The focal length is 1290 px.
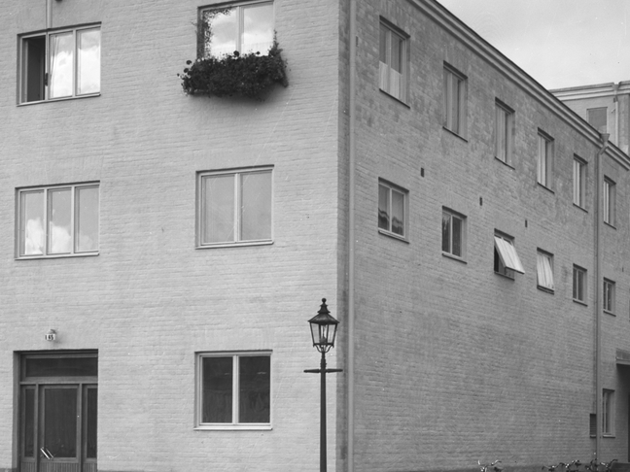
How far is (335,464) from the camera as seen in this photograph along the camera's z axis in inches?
839

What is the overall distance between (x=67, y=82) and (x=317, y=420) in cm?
814

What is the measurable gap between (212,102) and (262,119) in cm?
102

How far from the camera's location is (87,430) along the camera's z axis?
77.0ft

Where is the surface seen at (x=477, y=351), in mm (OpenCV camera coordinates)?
(3411, 2411, 27220)

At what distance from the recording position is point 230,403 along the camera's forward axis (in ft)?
72.8

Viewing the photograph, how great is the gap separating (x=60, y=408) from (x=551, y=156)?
1499 cm

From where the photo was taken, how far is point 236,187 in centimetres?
2253

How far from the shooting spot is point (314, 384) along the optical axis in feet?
70.2

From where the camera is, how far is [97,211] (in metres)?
23.7

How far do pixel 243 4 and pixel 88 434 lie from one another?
8253mm

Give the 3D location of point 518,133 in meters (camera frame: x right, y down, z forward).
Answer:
(4.80, -2.42, 30.47)

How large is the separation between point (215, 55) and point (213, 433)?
21.7ft

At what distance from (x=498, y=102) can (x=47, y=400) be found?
12.4 m

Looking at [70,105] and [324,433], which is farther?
[70,105]

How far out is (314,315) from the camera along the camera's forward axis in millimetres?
21388

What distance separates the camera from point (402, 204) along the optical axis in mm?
24311

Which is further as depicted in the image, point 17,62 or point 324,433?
point 17,62

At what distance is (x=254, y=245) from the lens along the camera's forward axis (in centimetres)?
2217

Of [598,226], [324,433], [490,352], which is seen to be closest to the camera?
[324,433]

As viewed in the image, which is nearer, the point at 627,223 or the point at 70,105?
the point at 70,105

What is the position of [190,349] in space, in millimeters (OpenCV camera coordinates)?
(-2168, 1963, 22425)

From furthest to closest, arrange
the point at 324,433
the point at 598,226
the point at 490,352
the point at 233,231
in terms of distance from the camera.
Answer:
the point at 598,226 → the point at 490,352 → the point at 233,231 → the point at 324,433
